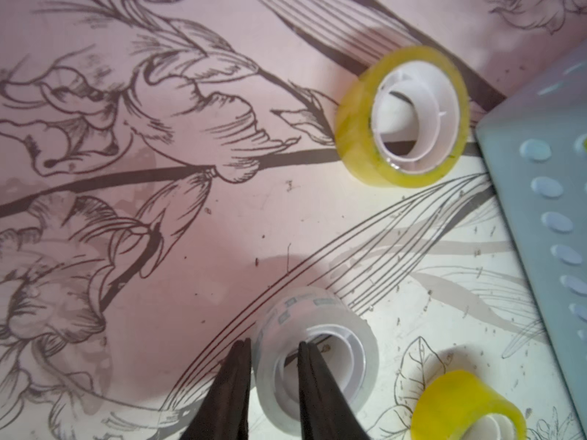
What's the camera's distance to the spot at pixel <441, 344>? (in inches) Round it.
roughly 5 inches
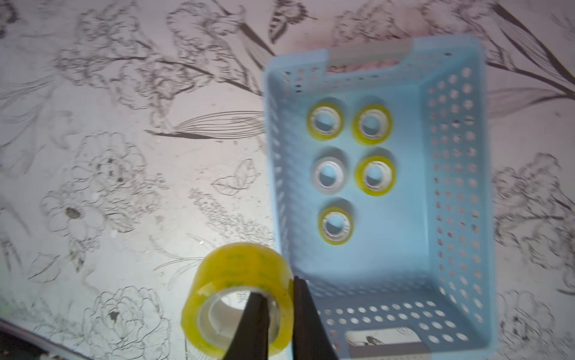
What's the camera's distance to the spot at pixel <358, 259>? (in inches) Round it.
roughly 11 inches
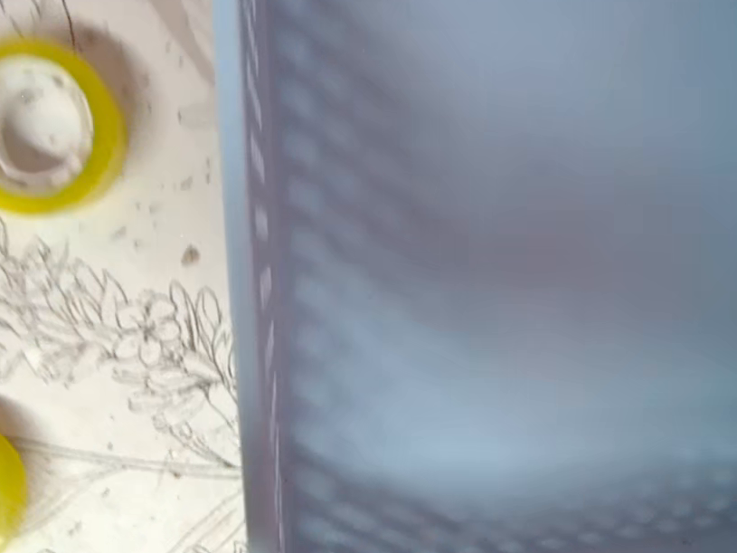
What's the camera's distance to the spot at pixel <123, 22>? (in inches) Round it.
roughly 8 inches
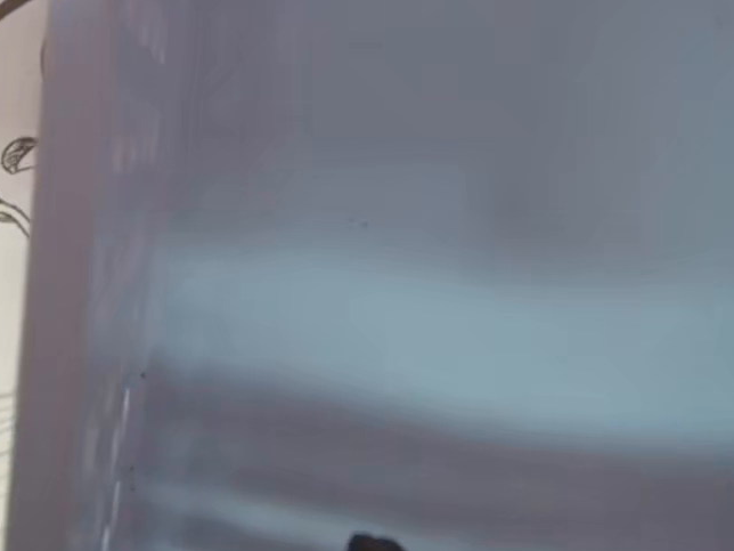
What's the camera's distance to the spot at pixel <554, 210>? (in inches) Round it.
roughly 6 inches
